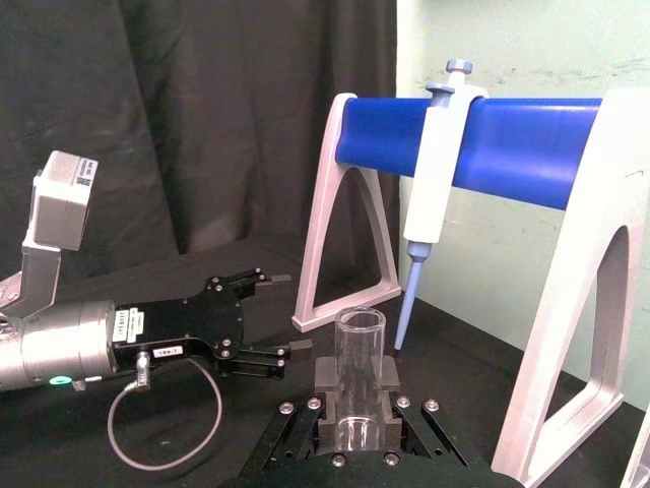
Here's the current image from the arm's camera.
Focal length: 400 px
From the camera, how far is pixel [77, 226] in inches?
Answer:
8.5 inches
which is deeper pixel [150, 193] or pixel [18, 429]
Answer:
pixel [150, 193]
How far is pixel [150, 193] located from pixel [18, 429] in inches?
Answer:
16.0 inches
ok so pixel [313, 188] and pixel [121, 471], which one is further away from the camera in this shot
Answer:
pixel [313, 188]
How much distance separates the camera from pixel [67, 89] in inches?
Answer:
22.3 inches
distance camera pixel [327, 288]
(in inches)
Answer:
24.0 inches
